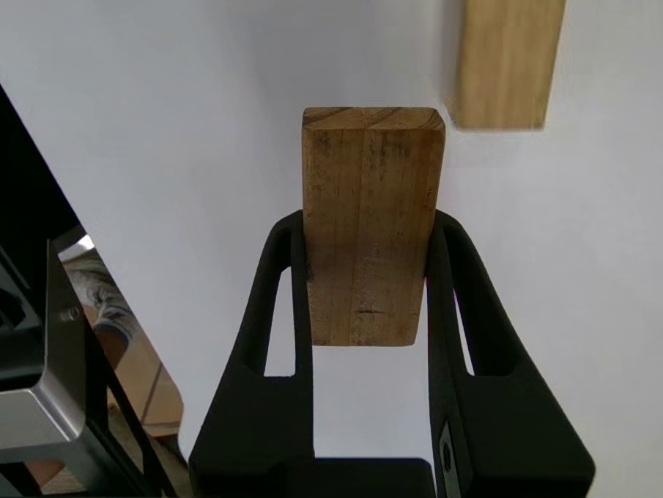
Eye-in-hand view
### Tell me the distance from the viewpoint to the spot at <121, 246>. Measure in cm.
26.5 centimetres, roughly.

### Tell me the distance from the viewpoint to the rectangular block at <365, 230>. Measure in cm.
12.0 centimetres, roughly.

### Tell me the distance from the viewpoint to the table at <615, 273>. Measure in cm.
25.9 centimetres, roughly.

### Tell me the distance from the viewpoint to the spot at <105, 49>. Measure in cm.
21.3 centimetres, roughly.

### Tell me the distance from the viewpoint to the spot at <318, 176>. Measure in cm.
11.2 centimetres, roughly.

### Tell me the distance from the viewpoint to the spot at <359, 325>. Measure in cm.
13.6 centimetres, roughly.

